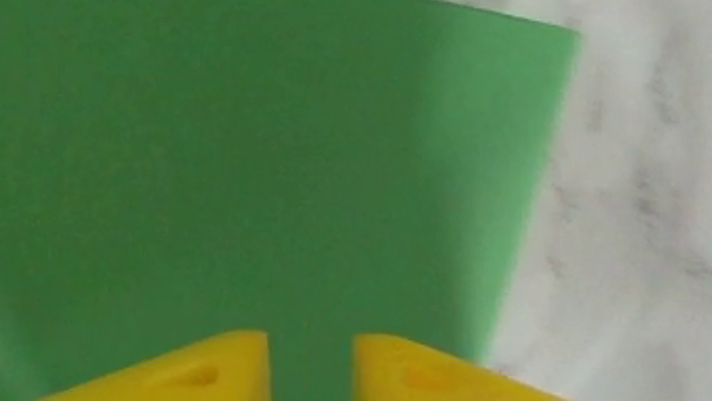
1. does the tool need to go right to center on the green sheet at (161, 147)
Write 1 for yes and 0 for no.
0
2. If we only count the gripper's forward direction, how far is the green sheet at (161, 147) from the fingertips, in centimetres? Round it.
2 cm
